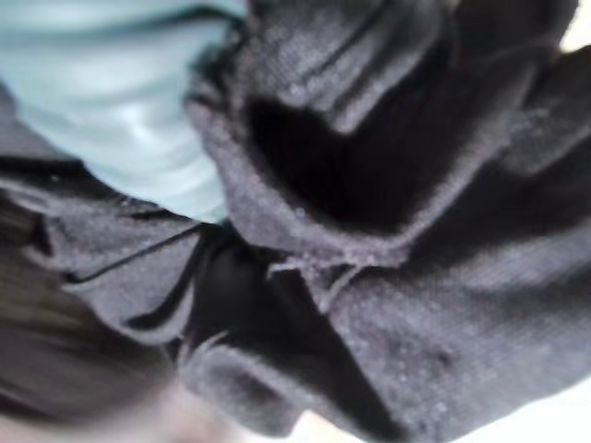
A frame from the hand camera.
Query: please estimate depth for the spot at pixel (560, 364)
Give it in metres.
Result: About 0.06 meters
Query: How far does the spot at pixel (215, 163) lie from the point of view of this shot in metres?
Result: About 0.07 meters
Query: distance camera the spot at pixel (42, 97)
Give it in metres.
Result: About 0.06 meters
